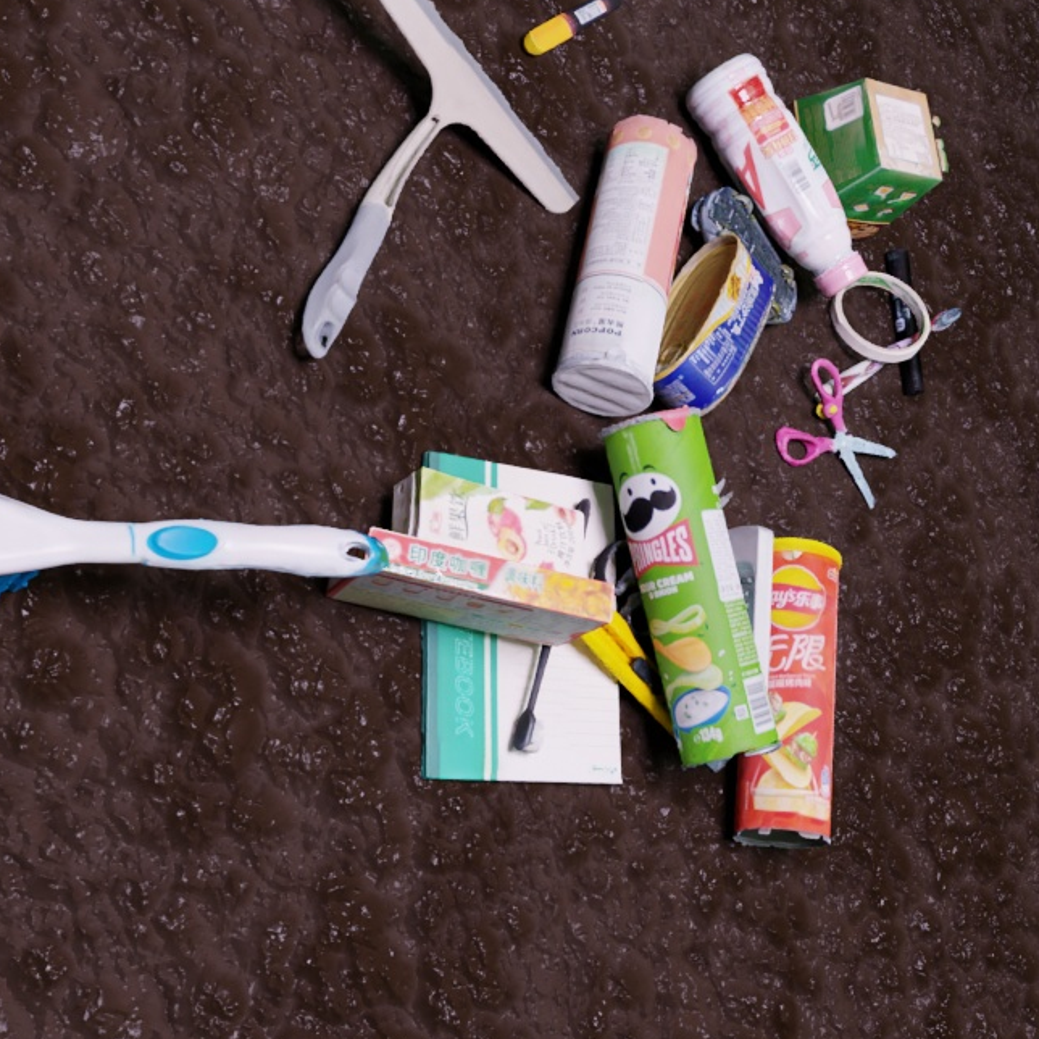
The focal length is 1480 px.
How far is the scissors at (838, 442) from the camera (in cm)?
120.3
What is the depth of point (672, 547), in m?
1.055
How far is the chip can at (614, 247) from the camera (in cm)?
105.9
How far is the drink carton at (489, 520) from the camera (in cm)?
92.8
